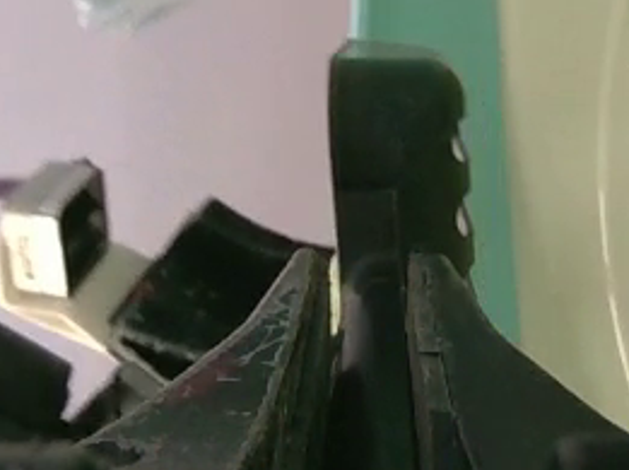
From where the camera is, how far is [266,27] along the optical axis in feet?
2.705

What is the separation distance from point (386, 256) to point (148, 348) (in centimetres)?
21.2

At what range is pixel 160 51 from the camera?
817mm

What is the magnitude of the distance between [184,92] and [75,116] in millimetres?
92

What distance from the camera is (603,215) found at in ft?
1.328

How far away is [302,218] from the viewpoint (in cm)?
84.1

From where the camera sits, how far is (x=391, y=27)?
36.7cm

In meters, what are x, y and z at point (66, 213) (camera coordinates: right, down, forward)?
(-0.095, -0.009, 0.375)

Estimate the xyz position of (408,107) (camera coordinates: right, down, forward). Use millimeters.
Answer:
(18, -25, 183)

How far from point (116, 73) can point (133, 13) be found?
1.178 feet

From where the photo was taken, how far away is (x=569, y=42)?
396mm

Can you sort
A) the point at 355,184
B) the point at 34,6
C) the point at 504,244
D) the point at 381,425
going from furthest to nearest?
the point at 34,6
the point at 504,244
the point at 355,184
the point at 381,425

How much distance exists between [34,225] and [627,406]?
0.257 m

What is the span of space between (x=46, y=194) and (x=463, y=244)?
0.235m

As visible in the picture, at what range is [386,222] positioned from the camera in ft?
0.587

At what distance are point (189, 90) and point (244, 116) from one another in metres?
0.052

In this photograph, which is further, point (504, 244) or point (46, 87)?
point (46, 87)

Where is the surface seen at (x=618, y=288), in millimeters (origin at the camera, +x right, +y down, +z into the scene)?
(132, 23, 406)

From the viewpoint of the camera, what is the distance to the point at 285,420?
0.087 meters

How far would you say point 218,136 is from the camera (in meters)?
0.827

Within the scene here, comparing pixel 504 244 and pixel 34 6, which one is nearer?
pixel 504 244

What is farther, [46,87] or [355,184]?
[46,87]

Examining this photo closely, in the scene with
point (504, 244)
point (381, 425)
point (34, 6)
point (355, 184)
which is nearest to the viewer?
point (381, 425)
